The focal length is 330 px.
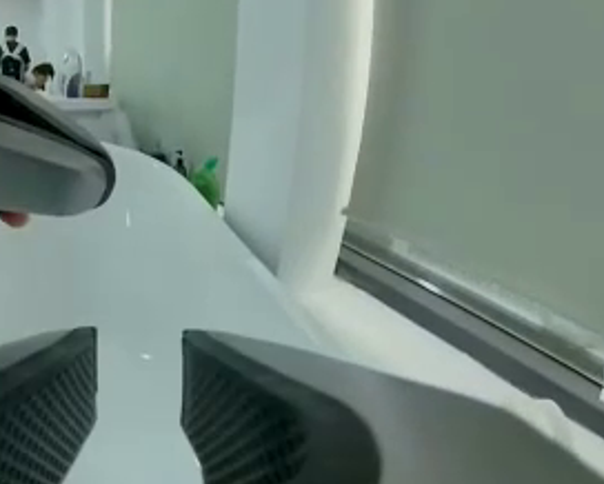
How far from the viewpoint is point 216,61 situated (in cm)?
90.4

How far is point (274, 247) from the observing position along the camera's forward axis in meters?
0.679

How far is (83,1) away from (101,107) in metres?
0.946

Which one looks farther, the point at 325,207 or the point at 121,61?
the point at 121,61

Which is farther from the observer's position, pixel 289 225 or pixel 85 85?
pixel 85 85

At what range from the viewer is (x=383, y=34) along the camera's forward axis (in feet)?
1.915

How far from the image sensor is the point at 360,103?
0.650m

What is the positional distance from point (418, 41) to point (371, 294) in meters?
0.525

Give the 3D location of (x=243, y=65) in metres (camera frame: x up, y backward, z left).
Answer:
(0.350, -0.617, 0.097)

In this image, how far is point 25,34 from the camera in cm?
289.9

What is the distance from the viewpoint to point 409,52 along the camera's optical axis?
0.567m

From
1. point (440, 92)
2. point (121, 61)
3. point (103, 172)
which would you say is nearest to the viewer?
point (103, 172)

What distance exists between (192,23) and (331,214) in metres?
0.791

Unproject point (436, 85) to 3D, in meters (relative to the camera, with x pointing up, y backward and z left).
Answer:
(0.242, -0.557, -0.239)

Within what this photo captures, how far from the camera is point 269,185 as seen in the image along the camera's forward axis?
0.650m

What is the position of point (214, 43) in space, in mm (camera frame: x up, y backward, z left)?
(597, -887, 226)

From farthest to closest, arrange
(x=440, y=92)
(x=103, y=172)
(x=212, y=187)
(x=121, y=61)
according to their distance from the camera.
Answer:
(x=121, y=61)
(x=212, y=187)
(x=440, y=92)
(x=103, y=172)

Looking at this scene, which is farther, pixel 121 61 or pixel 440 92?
pixel 121 61

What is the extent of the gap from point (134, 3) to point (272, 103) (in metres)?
1.217

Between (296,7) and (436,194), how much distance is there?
388mm

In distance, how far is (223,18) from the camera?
2.724 ft

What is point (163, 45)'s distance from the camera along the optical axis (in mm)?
1074

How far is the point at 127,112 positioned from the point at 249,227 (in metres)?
1.182
